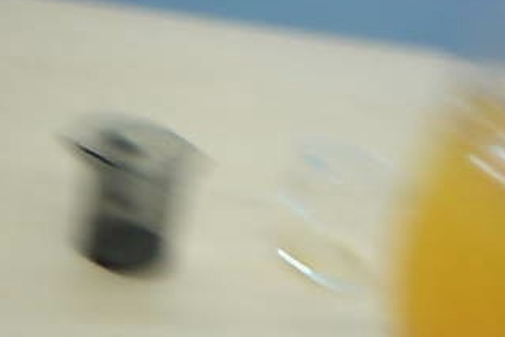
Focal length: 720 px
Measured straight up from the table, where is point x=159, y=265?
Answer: It's 0.000m up.
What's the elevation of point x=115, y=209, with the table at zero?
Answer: Its height is 0.037m.
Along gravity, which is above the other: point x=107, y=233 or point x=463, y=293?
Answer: Point x=463, y=293 is higher.
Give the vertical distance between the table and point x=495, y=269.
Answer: It's 0.154m up.
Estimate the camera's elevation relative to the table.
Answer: The camera is at 0.223m.
